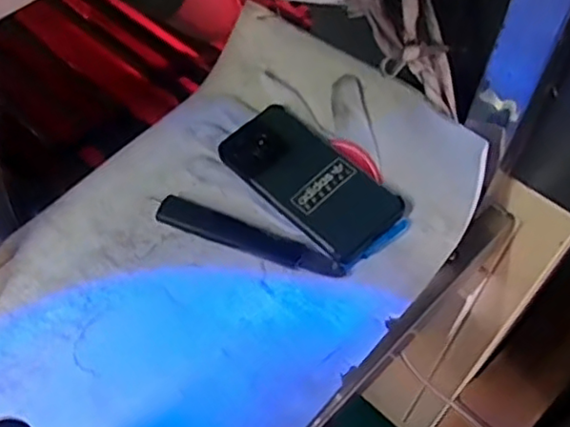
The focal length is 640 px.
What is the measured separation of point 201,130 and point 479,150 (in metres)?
0.258

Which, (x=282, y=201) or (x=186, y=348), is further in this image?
(x=282, y=201)

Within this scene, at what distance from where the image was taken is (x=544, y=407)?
1.017 meters

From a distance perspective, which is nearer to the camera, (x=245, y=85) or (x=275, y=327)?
(x=275, y=327)

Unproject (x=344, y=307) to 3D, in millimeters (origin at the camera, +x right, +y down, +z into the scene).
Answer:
(48, 76, 520)

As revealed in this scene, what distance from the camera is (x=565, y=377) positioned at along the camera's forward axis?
102.2cm

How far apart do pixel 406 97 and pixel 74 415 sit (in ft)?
1.236

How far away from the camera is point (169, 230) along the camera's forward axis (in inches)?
21.93

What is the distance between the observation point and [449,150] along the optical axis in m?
0.534

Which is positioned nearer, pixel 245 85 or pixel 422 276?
pixel 422 276

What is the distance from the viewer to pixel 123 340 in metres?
0.504

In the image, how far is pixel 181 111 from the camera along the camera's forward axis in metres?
0.646

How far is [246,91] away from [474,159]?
23.4cm

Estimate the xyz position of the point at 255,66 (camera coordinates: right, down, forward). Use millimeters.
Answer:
(-29, -145, 640)

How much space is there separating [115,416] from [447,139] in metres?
0.342

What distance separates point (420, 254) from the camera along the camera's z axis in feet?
1.808

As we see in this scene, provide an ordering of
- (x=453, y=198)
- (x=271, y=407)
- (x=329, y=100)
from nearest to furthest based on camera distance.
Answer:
(x=271, y=407) → (x=453, y=198) → (x=329, y=100)

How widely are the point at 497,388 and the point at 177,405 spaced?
26.85 inches

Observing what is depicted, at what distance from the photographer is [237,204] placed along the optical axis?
57.5cm

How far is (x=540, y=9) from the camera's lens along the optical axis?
0.404m

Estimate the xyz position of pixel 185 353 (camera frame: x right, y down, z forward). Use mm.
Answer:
(-79, 110, 500)

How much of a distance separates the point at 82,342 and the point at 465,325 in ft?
1.438

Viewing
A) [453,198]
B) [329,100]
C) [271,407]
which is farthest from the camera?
[329,100]
